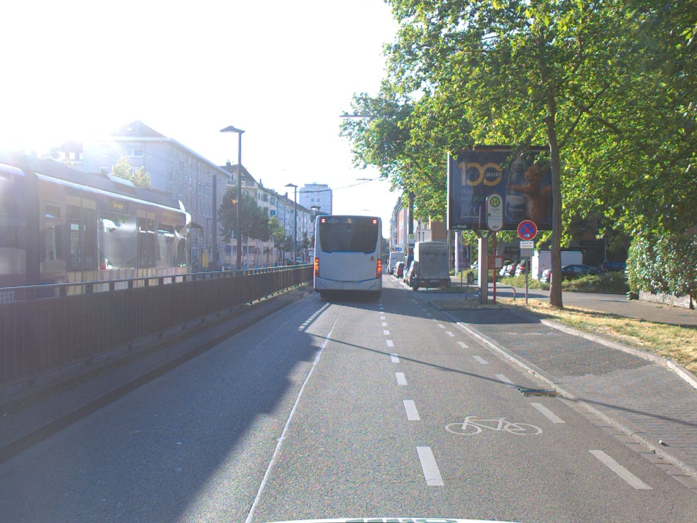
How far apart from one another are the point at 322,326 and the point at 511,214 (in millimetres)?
10838

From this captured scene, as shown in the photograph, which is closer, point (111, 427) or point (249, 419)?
point (111, 427)

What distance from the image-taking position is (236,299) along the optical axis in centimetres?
1724

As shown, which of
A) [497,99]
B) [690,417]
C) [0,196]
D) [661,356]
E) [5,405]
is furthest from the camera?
[497,99]

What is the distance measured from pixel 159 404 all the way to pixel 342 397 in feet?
6.49

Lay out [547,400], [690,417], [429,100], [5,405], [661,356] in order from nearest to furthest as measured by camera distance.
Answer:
1. [5,405]
2. [690,417]
3. [547,400]
4. [661,356]
5. [429,100]

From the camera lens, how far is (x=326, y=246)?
83.8ft

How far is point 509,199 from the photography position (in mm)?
24666

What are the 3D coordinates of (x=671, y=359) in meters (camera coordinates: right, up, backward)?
(4.64, -1.34, -9.99)

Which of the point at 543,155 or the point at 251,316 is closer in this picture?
the point at 251,316

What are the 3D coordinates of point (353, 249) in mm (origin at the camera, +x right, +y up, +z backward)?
(186, 423, -25473)

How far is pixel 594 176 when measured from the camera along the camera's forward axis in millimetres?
24662

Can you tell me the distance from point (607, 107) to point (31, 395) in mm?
25414

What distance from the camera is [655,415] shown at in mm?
6966

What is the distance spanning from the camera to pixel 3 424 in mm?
5869

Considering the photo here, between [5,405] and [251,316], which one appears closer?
[5,405]

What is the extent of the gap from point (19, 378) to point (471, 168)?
20.0 m

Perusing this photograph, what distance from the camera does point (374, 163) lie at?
2046 inches

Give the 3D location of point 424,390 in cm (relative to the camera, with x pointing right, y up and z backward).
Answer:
(93, -149, -852)

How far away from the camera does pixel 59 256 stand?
13.4 metres

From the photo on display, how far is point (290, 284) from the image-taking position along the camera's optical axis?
29045 millimetres

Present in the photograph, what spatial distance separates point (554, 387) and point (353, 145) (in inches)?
1891

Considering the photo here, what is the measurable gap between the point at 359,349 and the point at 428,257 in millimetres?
25408
